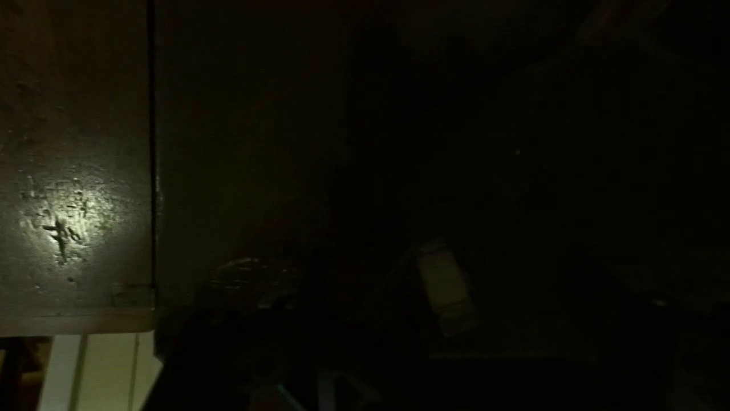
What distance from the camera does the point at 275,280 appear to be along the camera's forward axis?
1.326 feet

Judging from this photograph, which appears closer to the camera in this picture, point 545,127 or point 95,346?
point 545,127

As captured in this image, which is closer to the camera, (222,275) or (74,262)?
(74,262)

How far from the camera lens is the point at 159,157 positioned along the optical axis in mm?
253

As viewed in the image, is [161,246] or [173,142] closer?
[173,142]

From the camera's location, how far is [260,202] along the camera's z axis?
30.7cm

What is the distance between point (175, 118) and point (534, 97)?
8.75 inches

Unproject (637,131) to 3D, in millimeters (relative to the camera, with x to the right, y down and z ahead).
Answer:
(154, -44, 240)

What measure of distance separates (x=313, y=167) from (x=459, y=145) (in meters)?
0.106

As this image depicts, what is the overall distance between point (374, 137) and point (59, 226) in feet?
0.730

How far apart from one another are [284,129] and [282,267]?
0.169m

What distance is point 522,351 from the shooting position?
0.305 metres

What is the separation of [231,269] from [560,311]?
268mm

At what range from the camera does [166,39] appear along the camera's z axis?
19.7 centimetres

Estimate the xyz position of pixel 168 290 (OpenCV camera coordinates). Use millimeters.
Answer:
(-180, 74, 378)

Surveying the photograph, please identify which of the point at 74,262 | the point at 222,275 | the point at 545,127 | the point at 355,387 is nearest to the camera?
the point at 355,387

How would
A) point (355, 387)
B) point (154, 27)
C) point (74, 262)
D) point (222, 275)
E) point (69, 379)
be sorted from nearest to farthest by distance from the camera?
1. point (355, 387)
2. point (154, 27)
3. point (74, 262)
4. point (222, 275)
5. point (69, 379)

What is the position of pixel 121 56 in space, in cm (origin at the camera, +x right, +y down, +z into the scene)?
(-11.7, -7.2, 19.8)

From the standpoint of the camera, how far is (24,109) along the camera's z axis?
213mm

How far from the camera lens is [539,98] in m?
0.275

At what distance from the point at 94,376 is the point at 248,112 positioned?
770 millimetres

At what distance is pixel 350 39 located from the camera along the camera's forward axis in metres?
0.218

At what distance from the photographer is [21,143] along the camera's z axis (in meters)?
0.227
